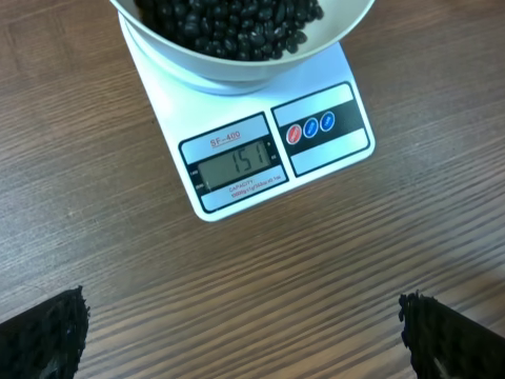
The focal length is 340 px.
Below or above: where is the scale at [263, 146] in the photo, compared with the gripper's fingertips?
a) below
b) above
b) above
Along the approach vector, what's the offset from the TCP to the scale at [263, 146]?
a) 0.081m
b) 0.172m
b) 0.172m
